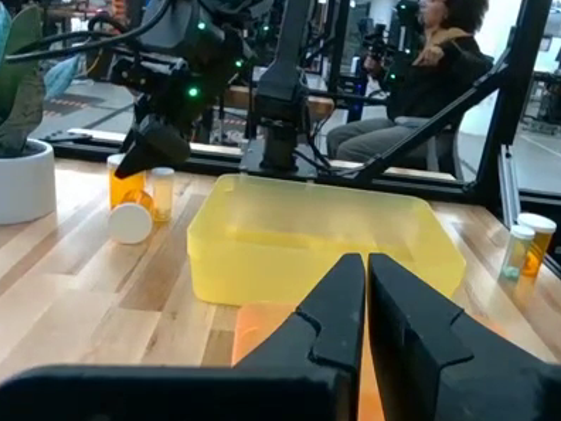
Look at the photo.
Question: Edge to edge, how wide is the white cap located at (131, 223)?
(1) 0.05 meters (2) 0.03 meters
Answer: (1)

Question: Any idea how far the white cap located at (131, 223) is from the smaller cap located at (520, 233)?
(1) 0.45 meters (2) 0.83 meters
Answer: (1)

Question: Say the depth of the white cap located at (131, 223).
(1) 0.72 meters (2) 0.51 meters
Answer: (2)

